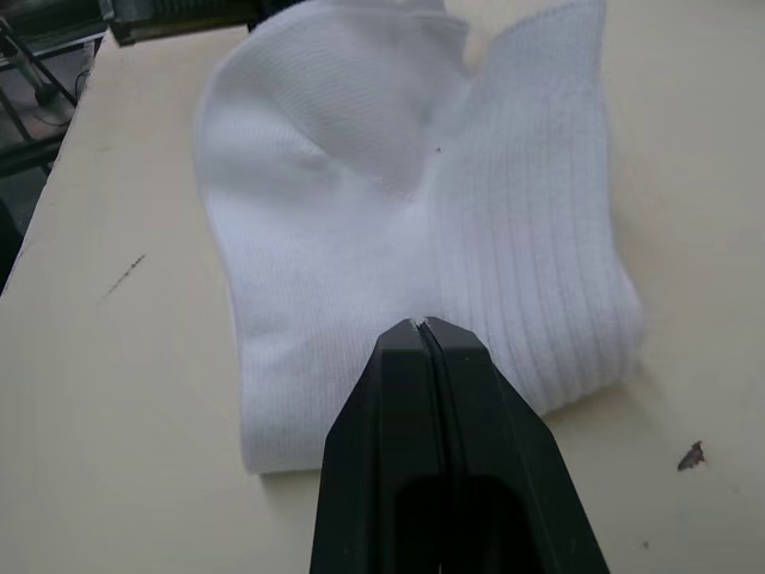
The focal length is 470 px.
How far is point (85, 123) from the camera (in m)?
0.22
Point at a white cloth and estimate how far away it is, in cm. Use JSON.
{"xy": [384, 185], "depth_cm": 12.4}
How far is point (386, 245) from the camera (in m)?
0.11
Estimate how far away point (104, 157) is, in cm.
19.5
